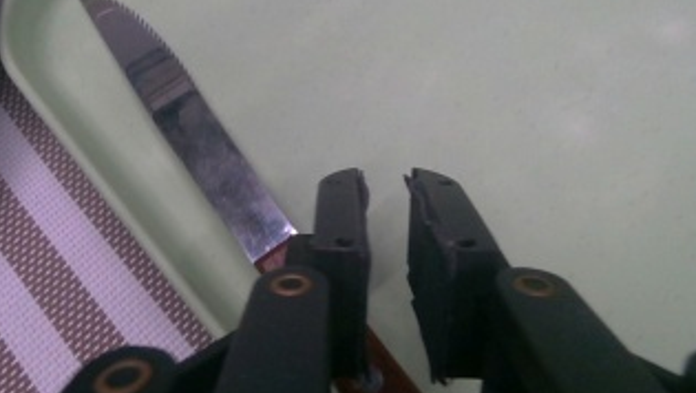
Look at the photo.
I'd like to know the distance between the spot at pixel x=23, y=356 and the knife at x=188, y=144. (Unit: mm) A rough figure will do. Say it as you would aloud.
sixty-eight millimetres
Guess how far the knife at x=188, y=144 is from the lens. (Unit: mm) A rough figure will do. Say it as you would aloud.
one hundred thirty-two millimetres
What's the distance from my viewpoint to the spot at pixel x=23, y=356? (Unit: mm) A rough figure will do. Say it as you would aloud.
one hundred nineteen millimetres
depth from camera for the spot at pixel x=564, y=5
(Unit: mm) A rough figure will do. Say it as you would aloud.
one hundred forty-seven millimetres
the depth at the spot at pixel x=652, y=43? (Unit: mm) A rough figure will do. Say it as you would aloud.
one hundred forty-three millimetres
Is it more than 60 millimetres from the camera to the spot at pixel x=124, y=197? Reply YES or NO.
YES
